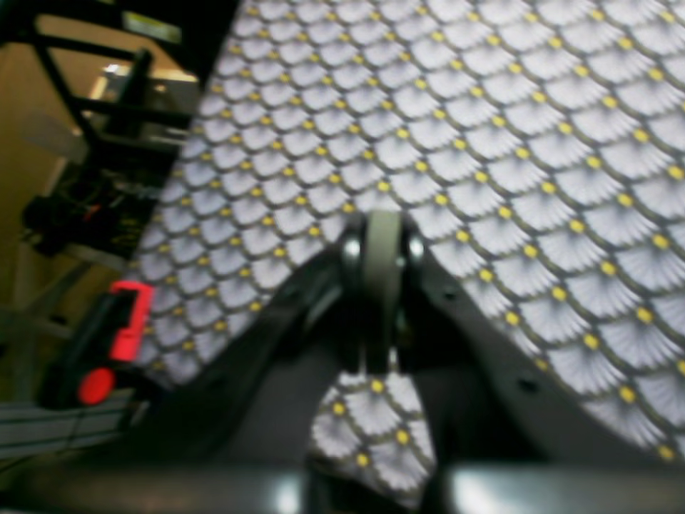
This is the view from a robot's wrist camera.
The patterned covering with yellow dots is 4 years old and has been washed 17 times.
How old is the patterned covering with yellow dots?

The patterned covering is 4 years old.

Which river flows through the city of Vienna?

The Danube flows through the city of Vienna.

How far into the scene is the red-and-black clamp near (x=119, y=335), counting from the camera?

Its depth is about 292 millimetres.

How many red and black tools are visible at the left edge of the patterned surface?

There is one red and black tool visible.

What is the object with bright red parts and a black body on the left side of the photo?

A clamp

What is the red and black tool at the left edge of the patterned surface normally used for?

It is normally used to hold things firmly in place.

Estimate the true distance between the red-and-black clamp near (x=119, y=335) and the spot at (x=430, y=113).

Best guess: 272 millimetres.

